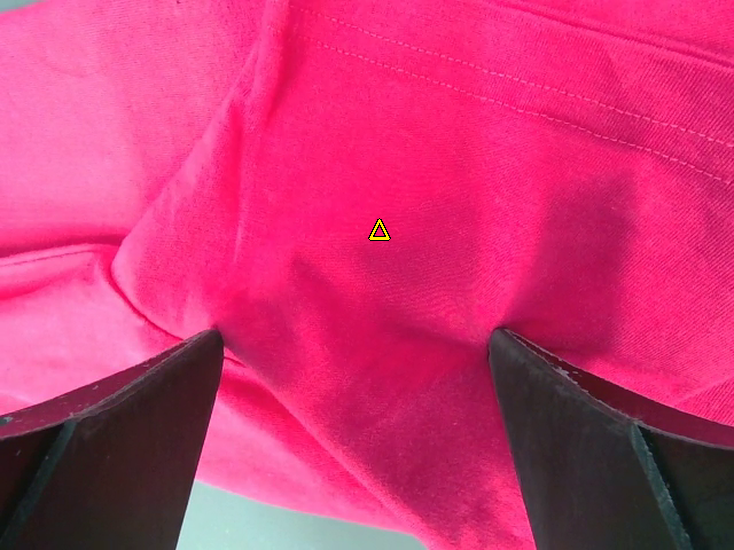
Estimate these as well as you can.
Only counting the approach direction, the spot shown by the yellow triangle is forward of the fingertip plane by 2.0 cm.
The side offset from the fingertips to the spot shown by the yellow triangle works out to 0.7 cm to the right.
